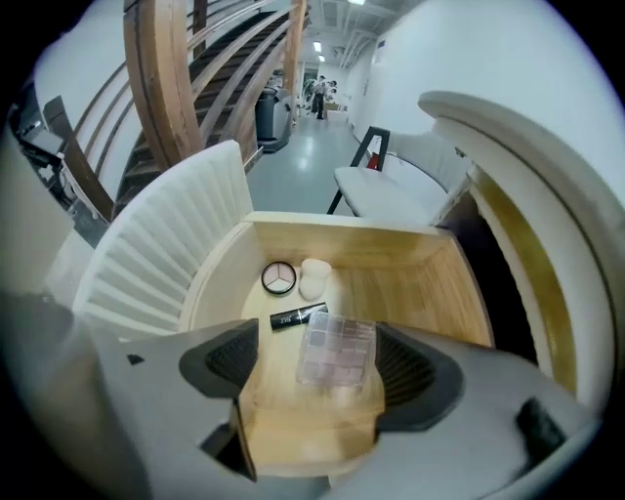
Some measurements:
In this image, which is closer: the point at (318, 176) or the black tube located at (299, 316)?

The black tube located at (299, 316)

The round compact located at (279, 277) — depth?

0.206 meters

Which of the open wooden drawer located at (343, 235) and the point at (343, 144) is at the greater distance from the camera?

The point at (343, 144)

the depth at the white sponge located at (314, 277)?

0.191 meters

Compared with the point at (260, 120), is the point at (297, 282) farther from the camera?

No

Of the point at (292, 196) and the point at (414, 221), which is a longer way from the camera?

The point at (292, 196)

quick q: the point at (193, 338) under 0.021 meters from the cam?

No

